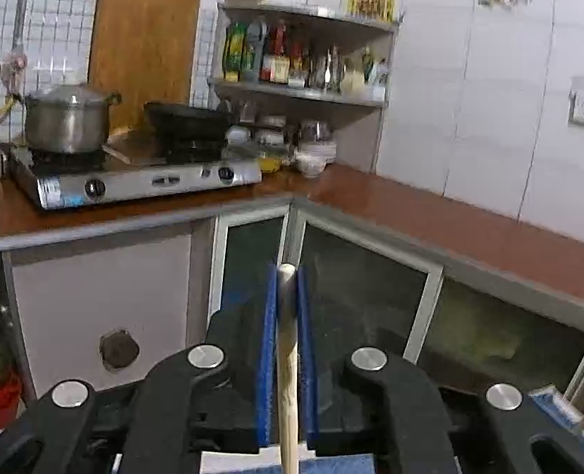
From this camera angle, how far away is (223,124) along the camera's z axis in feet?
4.335

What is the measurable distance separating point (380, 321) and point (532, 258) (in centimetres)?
49.6

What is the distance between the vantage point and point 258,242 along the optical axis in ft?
4.580

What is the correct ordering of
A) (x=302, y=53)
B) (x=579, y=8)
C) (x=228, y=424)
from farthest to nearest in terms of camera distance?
(x=302, y=53) → (x=579, y=8) → (x=228, y=424)

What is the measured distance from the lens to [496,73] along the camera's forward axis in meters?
1.410

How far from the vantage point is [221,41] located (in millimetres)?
1660

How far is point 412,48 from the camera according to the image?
161.7cm

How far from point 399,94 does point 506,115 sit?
1.548 feet

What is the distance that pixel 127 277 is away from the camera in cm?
114.2

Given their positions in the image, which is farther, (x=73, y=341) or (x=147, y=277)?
(x=147, y=277)

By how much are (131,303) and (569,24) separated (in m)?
1.706

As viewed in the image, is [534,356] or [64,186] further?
[534,356]

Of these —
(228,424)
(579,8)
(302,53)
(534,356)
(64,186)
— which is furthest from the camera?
(302,53)

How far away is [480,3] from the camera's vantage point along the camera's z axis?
137.4cm

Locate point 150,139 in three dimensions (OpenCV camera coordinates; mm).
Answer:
(-487, -328, 1417)

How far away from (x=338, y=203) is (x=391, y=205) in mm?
200

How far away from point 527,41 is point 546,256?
0.780 meters

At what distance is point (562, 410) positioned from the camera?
0.535 m

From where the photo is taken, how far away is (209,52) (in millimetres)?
1642

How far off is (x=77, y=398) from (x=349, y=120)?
75.66 inches

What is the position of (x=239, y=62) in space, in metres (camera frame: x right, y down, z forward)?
(-0.214, -0.705, 1.660)

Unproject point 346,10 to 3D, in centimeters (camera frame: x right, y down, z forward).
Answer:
(25.5, -101.7, 177.7)

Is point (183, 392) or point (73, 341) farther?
point (73, 341)
